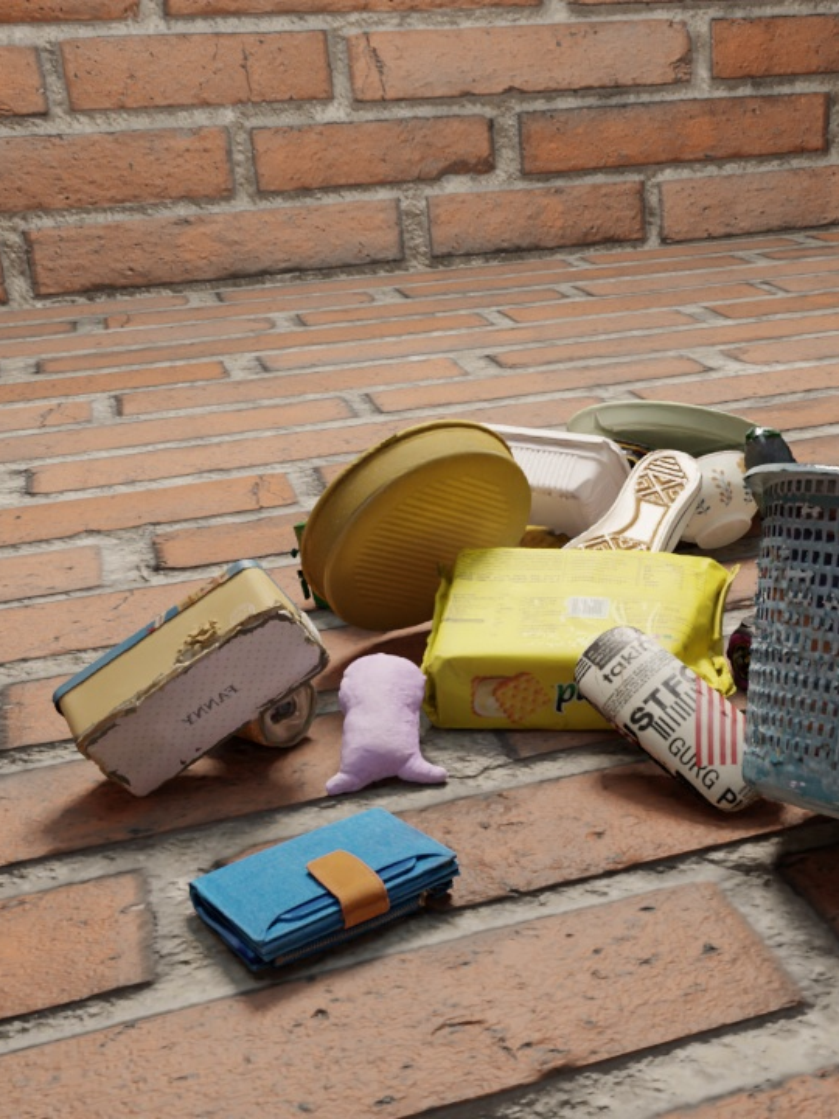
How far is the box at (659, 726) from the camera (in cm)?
96.4
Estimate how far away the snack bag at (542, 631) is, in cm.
108.9
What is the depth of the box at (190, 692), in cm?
98.2
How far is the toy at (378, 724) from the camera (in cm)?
100.8
